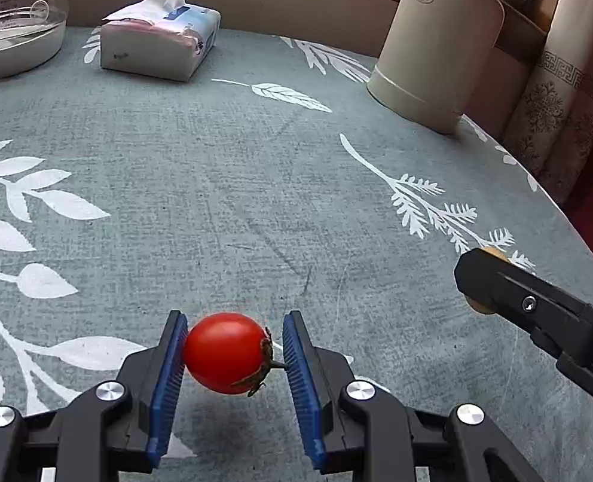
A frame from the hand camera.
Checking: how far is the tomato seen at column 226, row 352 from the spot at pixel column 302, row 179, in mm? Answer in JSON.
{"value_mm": 156}
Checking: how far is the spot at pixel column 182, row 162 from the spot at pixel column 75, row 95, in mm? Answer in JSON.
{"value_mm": 121}
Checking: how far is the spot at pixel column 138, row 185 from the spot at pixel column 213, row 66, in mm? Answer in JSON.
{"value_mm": 212}
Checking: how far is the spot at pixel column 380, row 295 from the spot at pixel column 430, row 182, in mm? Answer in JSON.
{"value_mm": 145}
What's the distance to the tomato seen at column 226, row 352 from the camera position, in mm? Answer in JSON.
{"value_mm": 104}
